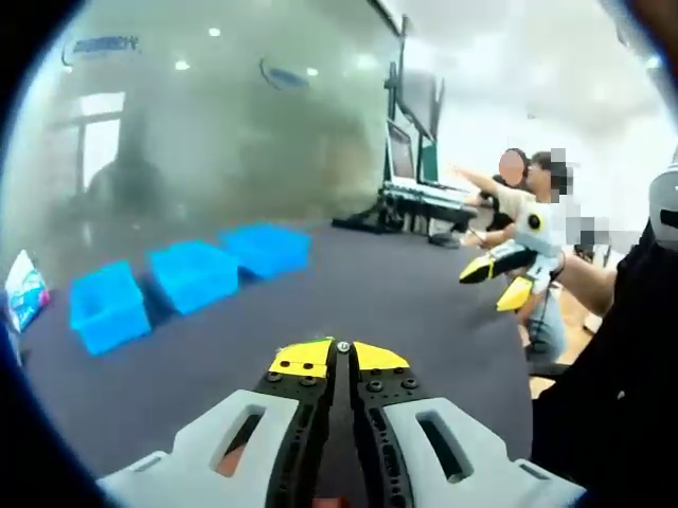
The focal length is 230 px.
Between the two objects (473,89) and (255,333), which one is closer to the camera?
(255,333)

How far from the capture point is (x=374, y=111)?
1.122 meters

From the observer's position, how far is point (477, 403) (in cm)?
14.6

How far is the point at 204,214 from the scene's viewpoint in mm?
508

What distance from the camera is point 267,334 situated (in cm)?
23.8

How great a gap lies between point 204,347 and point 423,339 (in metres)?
0.257

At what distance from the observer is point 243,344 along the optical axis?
0.215 meters

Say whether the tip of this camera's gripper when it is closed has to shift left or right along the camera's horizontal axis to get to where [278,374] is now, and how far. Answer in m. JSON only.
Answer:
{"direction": "left", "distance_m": 0.022}

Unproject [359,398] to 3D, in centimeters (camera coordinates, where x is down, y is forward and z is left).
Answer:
(5.0, 6.1, -0.4)

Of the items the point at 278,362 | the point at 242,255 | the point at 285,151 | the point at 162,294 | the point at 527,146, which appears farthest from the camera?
the point at 527,146

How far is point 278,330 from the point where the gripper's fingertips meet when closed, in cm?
15.6

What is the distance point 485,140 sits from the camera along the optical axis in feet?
6.905

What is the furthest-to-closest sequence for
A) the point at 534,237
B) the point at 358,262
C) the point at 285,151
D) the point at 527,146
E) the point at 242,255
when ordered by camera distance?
the point at 527,146, the point at 285,151, the point at 358,262, the point at 242,255, the point at 534,237

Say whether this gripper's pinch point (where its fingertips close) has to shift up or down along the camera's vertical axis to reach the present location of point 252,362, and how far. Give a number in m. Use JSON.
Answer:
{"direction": "down", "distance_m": 0.070}

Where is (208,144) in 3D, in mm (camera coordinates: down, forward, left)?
(-260, 457, 356)

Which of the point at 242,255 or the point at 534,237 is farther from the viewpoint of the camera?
the point at 242,255

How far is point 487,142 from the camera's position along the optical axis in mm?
2099

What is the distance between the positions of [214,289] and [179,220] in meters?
0.305

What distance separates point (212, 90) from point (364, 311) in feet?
2.059

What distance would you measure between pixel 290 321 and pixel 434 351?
0.181m

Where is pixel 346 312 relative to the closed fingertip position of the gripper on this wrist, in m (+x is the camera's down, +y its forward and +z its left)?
(0.042, 0.175, -0.003)

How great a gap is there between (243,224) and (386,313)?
20.34 inches

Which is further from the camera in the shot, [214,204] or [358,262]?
[214,204]

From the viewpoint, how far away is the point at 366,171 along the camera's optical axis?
1187 millimetres

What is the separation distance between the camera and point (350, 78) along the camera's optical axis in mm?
856

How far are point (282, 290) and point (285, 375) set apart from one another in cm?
28.3

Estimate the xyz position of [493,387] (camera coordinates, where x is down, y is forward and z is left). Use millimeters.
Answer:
(148, 161, -152)
